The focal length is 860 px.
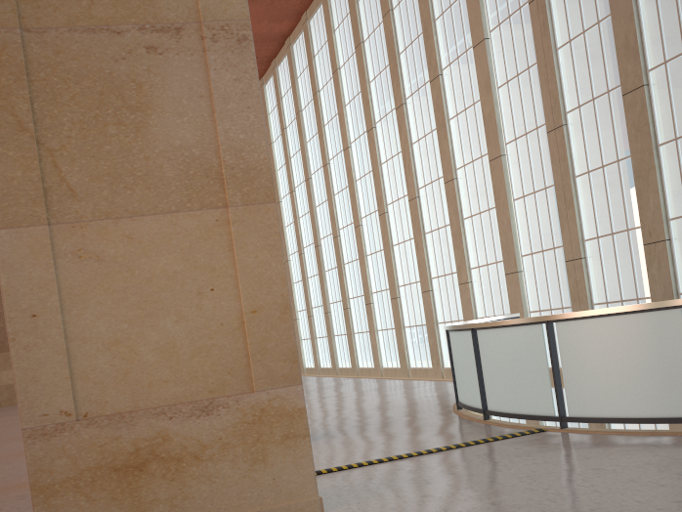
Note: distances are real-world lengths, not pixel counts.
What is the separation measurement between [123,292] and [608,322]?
22.3 feet

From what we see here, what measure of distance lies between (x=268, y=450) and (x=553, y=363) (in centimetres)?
549

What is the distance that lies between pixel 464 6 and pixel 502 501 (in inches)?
855

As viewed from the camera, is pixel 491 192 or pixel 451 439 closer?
pixel 451 439

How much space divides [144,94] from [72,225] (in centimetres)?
163

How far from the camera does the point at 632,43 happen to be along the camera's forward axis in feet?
66.2

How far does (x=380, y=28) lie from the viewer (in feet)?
113

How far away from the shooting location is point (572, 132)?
22942mm

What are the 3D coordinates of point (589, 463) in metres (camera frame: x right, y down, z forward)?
(2.96, 2.47, 10.17)

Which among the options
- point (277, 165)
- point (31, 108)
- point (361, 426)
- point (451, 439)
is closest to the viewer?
point (31, 108)

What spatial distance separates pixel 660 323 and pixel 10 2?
880 centimetres

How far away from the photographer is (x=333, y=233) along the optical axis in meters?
42.3

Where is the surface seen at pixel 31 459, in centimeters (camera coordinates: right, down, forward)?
(-318, 209, 867)

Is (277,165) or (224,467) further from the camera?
(277,165)

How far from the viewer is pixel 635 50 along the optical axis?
20088mm

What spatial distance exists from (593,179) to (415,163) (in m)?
11.0

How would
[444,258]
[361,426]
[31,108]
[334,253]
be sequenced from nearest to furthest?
[31,108] → [361,426] → [444,258] → [334,253]

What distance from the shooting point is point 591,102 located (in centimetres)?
2205

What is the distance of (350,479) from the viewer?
1134 cm

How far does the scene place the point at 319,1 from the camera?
134ft

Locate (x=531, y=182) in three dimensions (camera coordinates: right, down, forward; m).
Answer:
(5.41, -2.08, 25.06)

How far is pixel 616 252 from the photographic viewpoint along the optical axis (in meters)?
21.6
